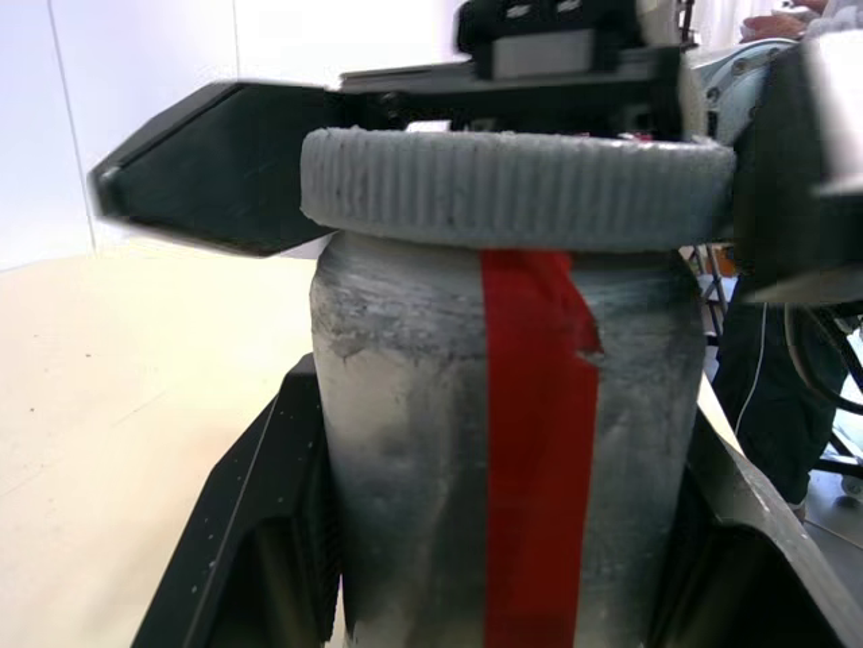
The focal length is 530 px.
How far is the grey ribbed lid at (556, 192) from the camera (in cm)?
6.0
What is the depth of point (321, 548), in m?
0.06
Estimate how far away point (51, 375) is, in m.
0.39
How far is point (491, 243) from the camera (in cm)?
5.5
